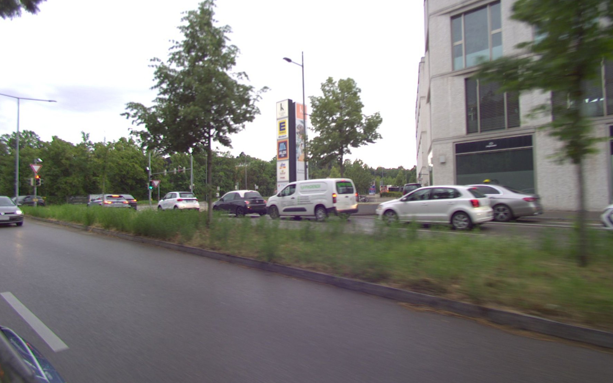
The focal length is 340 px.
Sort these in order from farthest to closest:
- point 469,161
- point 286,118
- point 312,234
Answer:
point 286,118 > point 469,161 > point 312,234

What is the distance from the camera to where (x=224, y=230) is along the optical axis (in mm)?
8722

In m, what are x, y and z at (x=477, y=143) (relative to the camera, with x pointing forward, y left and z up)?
(19.85, -9.88, 2.72)

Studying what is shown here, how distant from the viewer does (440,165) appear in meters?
21.3

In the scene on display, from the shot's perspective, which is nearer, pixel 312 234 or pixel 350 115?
pixel 312 234

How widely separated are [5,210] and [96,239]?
31.0 ft

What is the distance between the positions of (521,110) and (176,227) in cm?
1839

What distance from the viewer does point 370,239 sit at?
7.55 meters

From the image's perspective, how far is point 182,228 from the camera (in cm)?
967

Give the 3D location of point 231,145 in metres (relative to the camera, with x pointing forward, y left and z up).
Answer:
(10.54, 2.32, 1.38)

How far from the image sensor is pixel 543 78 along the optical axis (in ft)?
14.7

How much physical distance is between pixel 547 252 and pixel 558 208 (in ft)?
49.4

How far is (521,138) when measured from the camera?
60.5 ft

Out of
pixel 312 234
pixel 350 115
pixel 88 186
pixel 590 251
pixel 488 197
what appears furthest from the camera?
pixel 88 186

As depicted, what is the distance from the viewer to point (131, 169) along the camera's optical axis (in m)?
66.0

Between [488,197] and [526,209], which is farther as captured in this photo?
[526,209]

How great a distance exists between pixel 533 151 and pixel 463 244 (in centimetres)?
1570

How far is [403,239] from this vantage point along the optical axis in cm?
700

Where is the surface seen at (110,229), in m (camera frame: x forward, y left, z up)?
(12.63, 7.24, -1.35)

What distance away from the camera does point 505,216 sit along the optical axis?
1271cm

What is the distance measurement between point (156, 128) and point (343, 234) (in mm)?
6463

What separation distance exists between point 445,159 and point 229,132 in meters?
15.0

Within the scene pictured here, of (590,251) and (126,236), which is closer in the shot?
(590,251)
